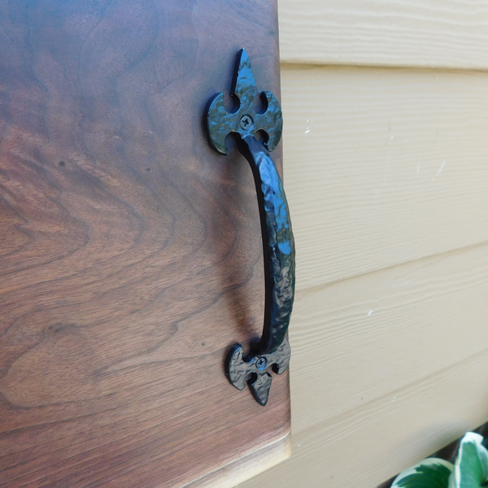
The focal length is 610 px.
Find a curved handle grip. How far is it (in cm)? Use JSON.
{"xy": [269, 225], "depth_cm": 31.4}
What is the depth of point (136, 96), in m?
0.291
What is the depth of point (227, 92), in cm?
31.5
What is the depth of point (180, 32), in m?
0.299
